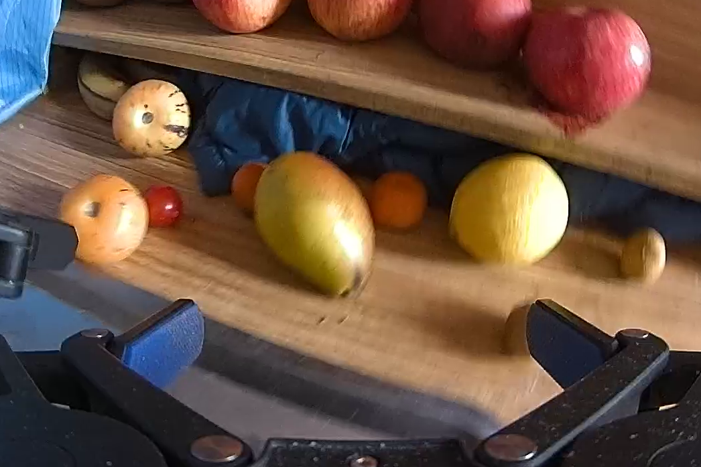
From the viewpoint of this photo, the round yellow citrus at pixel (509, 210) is 23.0 cm away.
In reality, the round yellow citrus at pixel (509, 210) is 5.8 cm wide.
